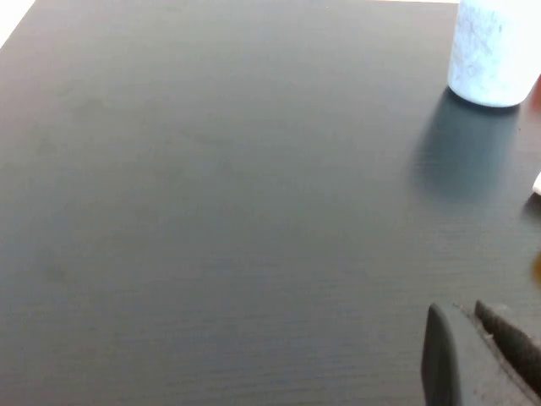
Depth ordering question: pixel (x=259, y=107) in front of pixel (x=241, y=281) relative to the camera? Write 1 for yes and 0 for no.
0
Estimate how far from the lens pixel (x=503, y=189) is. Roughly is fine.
11 inches
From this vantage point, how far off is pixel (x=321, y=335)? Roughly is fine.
8 inches
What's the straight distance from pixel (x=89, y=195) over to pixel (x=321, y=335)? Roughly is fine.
5 inches
